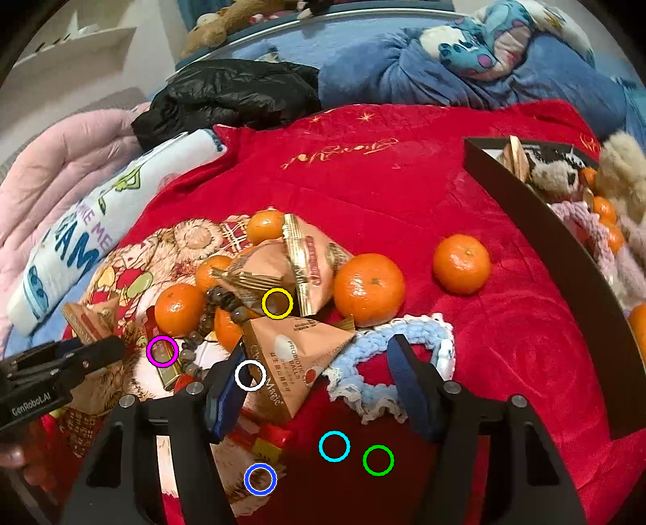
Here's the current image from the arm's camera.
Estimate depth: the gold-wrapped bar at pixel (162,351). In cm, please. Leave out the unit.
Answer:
14.7
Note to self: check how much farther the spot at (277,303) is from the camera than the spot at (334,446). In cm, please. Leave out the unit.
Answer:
3.0
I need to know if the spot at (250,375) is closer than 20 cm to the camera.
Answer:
yes
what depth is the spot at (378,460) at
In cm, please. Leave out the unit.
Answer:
8.7
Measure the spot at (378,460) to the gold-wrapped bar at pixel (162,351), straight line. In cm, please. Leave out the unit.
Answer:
15.6
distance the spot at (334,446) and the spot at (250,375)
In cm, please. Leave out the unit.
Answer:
5.3
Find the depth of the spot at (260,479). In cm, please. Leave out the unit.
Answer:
8.7
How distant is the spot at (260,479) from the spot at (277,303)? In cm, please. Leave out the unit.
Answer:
9.4
